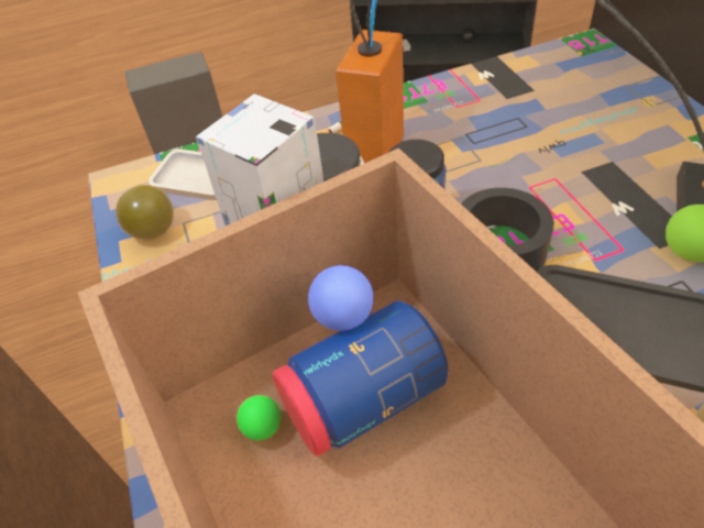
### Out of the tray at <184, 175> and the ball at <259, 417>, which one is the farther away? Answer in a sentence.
I'd go with the tray.

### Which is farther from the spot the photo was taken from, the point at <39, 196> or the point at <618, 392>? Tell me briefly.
the point at <39, 196>

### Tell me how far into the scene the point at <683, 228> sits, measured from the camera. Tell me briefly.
Roughly 63.3 centimeters.

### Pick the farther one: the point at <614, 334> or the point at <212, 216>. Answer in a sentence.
The point at <212, 216> sits farther back.

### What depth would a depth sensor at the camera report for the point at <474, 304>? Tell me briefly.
About 53.7 centimeters.

